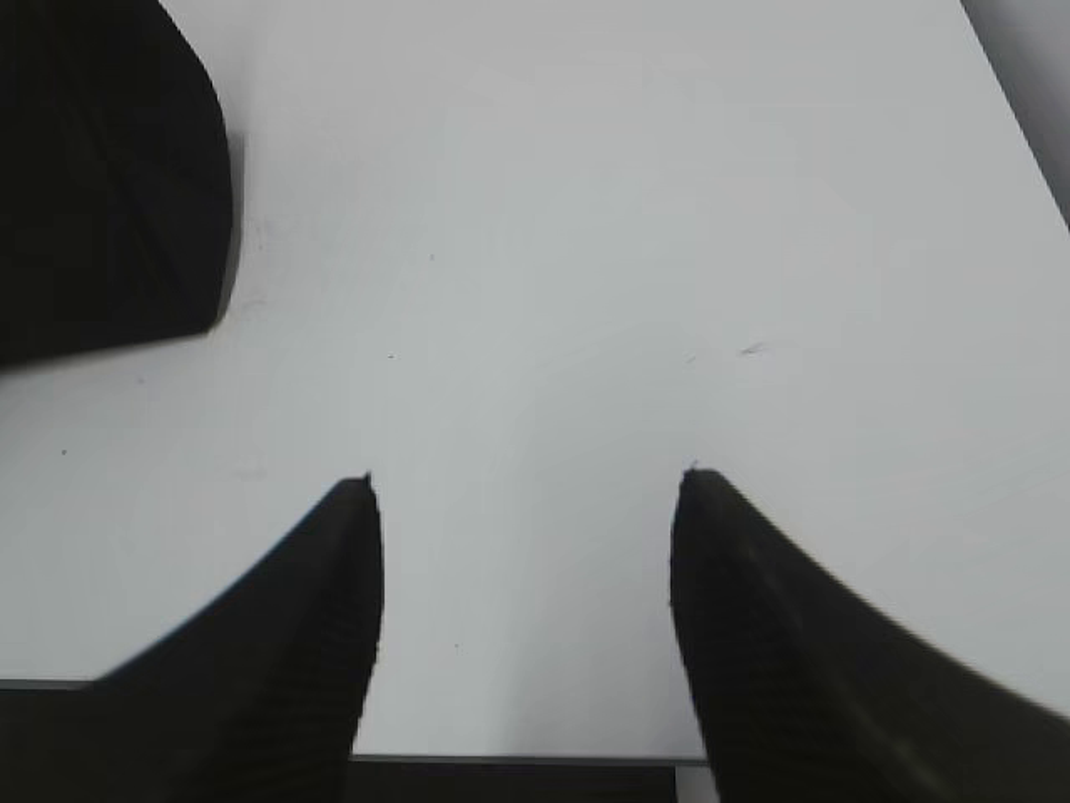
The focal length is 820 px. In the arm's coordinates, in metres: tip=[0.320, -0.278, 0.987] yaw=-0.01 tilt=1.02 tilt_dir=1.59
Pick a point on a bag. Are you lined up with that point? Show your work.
Bag: at (101, 168)
Going straight down, the gripper lands at: (548, 776)
Gap right in the image ≈ -0.175 m
Gap up in the image ≈ 0.213 m
Image right, in the arm's axes = (cos(yaw), sin(yaw)) = (cos(-0.01), sin(-0.01)) = (1.000, -0.010)
Image up, in the arm's axes = (-sin(yaw), cos(yaw)) = (0.010, 1.000)
Move = gap right × image right + gap up × image up = -0.175 × (1.000, -0.010) + 0.213 × (0.010, 1.000) = (-0.173, 0.215) m
Target = tip + move = (0.320, -0.278) + (-0.173, 0.215) = (0.147, -0.063) m
Length of the move = √((-0.173)² + 0.215²) = 0.276 m
Lined up (within 0.02 m)? 0.276 ≥ 0.02, so no
